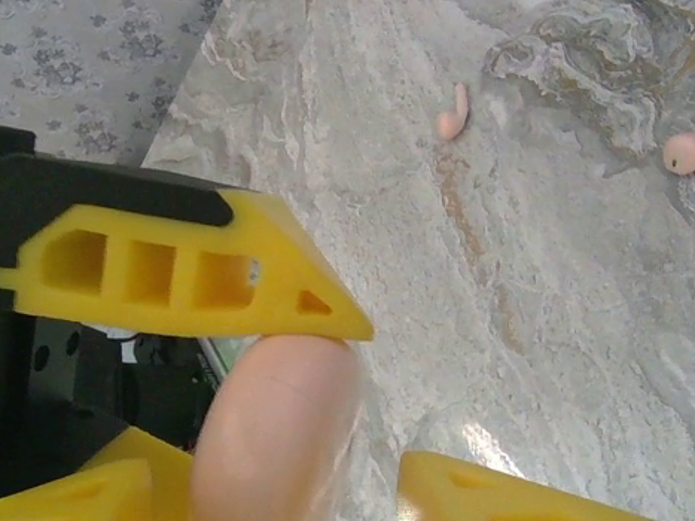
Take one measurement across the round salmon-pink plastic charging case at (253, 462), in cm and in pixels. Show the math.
Actual span ≈ 2.1 cm
Opposite edges: (197, 448), (334, 483)
Span in the image = √((334 - 197)² + (483 - 448)²) = 141 px
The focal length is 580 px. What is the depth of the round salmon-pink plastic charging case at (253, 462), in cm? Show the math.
Depth = focal length · actual span / span in the image = 580 · 2.1 / 141 = 8.6 cm
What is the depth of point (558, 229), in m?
0.272
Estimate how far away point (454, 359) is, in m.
0.302
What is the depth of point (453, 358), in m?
0.303
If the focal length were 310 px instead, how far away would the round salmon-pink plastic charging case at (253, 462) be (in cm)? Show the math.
Depth = focal length · actual span / span in the image = 310 · 2.1 / 141 = 4.6 cm
